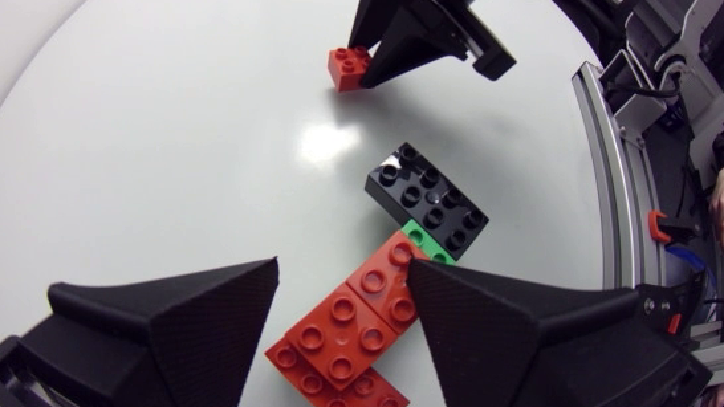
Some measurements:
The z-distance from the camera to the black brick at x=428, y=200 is 6.0 inches.
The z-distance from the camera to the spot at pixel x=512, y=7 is 13.9 inches.
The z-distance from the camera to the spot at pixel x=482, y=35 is 5.4 inches.
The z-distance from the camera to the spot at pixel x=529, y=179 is 9.2 inches.
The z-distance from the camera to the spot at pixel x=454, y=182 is 8.8 inches.
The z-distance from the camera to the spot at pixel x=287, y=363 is 4.5 inches.
